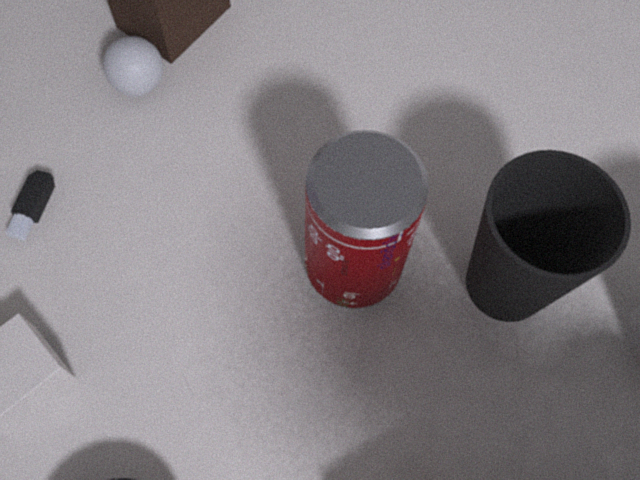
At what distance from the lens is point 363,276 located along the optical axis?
42.4 cm

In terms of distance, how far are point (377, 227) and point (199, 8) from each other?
0.27 meters

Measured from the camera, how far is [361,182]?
1.256 feet

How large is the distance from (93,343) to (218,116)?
18.9 cm

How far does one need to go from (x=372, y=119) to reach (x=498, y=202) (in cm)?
14.5

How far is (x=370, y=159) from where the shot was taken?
38.8cm

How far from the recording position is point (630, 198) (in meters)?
0.52

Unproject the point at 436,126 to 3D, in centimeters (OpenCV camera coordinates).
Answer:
(8.7, -8.5, 54.1)

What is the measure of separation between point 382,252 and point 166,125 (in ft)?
0.74

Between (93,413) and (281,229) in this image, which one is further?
(281,229)

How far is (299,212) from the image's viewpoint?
0.51m

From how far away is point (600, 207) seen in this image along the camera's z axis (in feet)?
1.35

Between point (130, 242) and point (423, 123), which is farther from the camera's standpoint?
point (423, 123)

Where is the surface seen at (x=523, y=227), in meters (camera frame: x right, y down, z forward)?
(0.133, -0.008, 0.473)

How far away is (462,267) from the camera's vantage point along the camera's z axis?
49.6cm

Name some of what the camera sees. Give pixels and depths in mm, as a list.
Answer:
- ball [133, 66]: 511 mm
- plug [30, 203]: 495 mm

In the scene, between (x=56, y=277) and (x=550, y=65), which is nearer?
(x=56, y=277)

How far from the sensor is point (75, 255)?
1.620 ft
